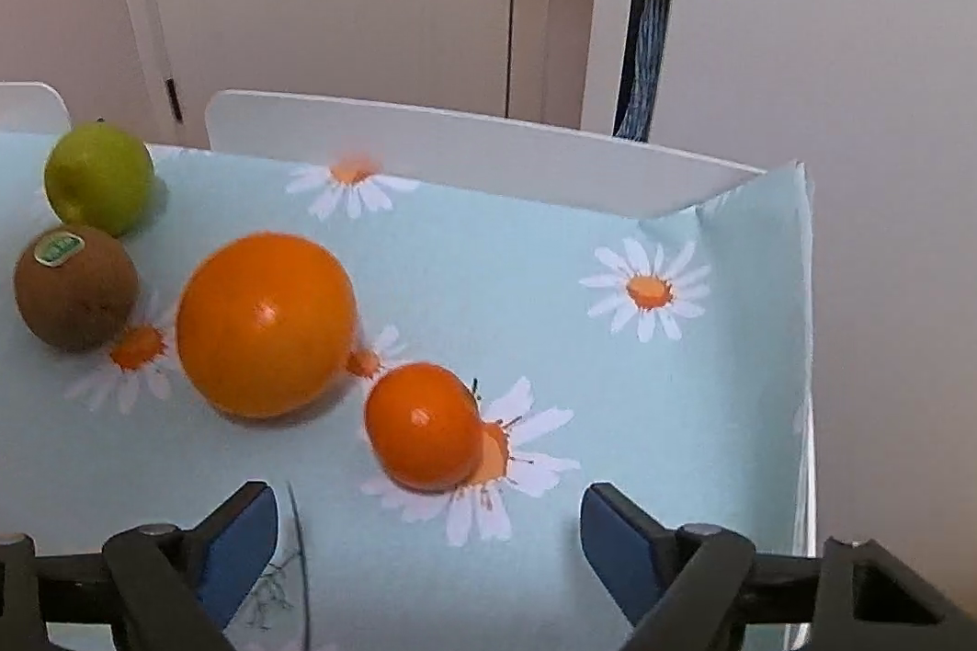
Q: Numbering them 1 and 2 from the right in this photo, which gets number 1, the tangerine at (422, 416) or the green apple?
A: the tangerine
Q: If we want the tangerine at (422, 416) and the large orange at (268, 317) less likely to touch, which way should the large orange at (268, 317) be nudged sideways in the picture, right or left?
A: left
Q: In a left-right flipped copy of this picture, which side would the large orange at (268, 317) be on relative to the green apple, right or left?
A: left
